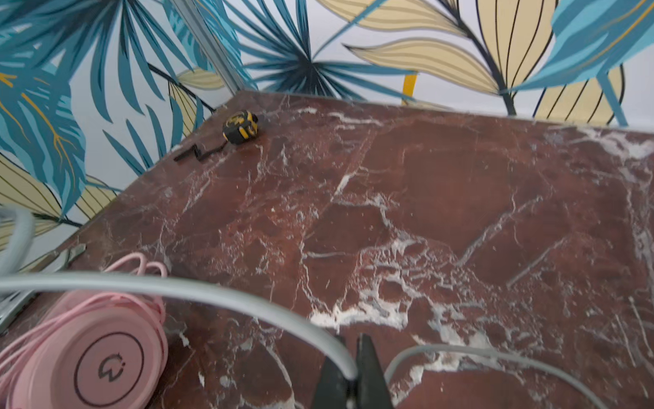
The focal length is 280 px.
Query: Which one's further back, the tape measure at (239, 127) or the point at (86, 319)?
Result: the tape measure at (239, 127)
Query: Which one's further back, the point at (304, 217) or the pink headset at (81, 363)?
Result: the point at (304, 217)
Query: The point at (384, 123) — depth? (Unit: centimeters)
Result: roughly 41.9cm
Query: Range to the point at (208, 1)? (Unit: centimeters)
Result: roughly 60.5cm
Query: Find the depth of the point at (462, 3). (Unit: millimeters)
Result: roughly 305mm
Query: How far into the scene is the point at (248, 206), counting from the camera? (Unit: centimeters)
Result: roughly 42.3cm
